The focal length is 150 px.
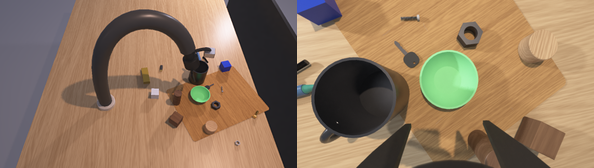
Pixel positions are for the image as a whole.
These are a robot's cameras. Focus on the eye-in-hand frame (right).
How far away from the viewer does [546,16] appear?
30.3 cm

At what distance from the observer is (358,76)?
0.234 m

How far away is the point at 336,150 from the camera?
260 millimetres

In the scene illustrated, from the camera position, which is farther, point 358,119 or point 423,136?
point 423,136

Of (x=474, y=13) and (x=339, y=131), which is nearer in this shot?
(x=339, y=131)

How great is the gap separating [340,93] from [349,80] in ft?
0.073

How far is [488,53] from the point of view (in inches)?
11.31

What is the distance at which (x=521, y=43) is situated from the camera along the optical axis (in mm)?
282

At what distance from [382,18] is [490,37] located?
199 mm

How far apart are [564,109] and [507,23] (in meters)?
0.205

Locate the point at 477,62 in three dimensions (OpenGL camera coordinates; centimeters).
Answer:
(6.0, 4.0, -28.5)

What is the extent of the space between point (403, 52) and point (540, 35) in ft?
0.784

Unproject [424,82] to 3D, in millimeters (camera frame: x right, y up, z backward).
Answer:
(-36, 2, -252)

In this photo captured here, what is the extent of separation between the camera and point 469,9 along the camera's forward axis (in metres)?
0.286

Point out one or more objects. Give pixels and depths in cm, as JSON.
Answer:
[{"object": "bolt", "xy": [410, 17], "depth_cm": 26.9}, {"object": "mug", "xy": [357, 98], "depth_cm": 25.1}, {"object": "cylinder", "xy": [482, 148], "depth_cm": 20.9}, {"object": "key", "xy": [408, 57], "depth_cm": 27.0}, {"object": "bowl", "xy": [448, 79], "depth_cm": 27.5}, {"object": "nut", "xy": [471, 28], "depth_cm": 27.3}]

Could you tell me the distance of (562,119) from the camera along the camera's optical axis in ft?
0.985

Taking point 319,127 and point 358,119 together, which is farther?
point 319,127

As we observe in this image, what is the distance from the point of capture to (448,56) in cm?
26.1
